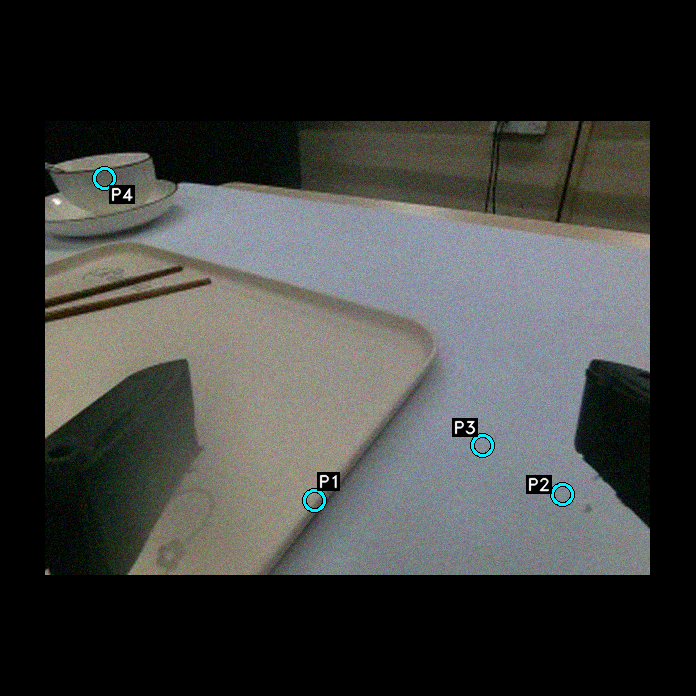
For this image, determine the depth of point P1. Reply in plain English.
The distance from the camera to point P1 is 0.166 meters.
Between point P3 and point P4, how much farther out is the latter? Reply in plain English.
The camera's distance to point P4 is greater than its distance to point P3 by 0.260 meters.
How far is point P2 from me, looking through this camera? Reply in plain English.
The distance from the camera to point P2 is 0.172 meters.
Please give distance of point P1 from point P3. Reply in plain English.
Between point P1 and point P3, the distance is 0.085 meters.
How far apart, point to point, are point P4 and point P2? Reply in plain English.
distance from point P4 to point P2 is roughly 0.525 meters
